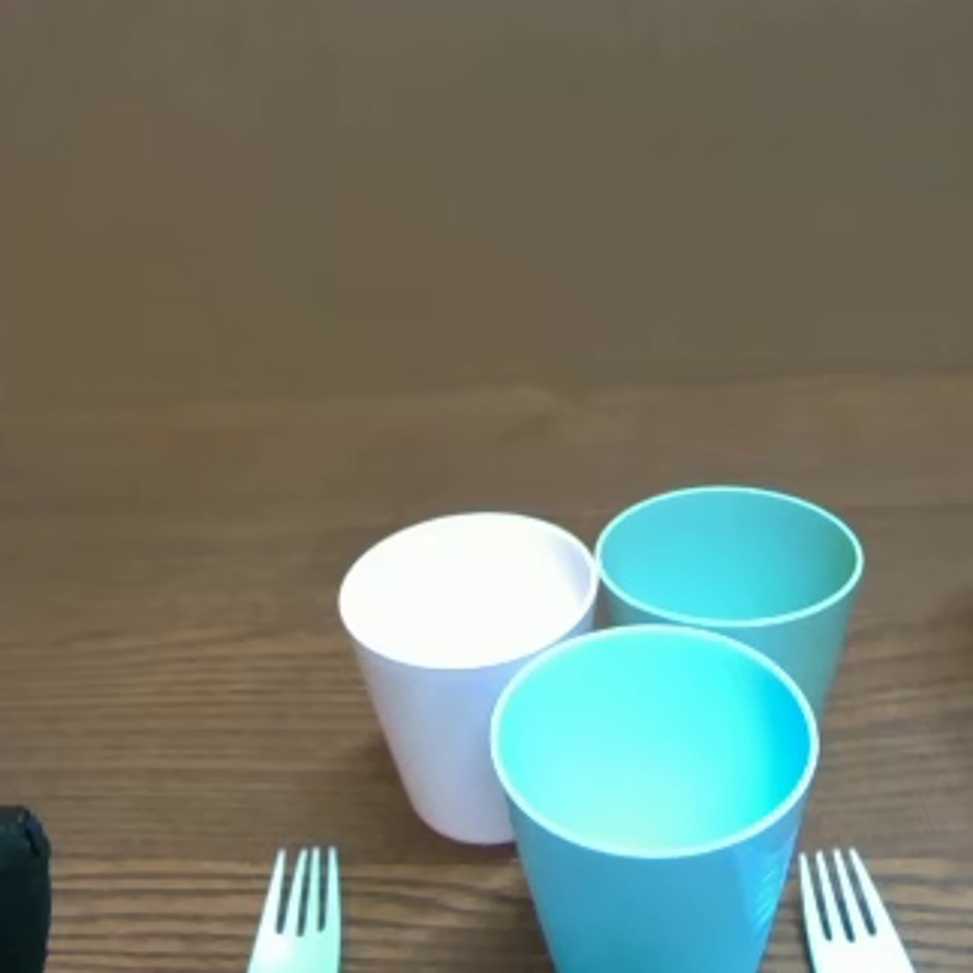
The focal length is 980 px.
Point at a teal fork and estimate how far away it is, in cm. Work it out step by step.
Location: (296, 947)
Opposite edges: (258, 941), (340, 962)
Apparent size = sqrt((340 - 258)^2 + (962 - 941)^2) = 85 px
Physical size: about 2.5 cm
Distance from the camera = focal length * physical size / apparent size = 980 * 2.5 / 85 = 28.8 cm
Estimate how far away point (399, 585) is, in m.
0.303
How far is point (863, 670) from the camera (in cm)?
36.6
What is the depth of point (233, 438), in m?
0.590
